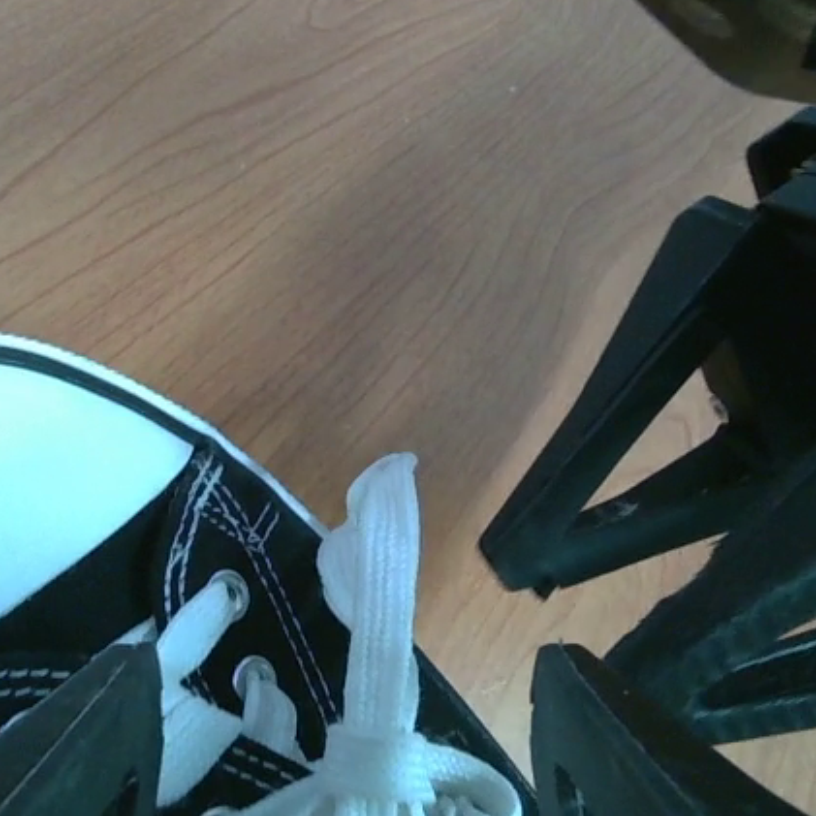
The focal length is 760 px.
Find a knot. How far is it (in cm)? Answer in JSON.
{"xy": [365, 766], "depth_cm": 11.0}
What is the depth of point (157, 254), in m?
0.200
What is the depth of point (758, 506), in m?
0.105
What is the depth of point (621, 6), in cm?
34.5
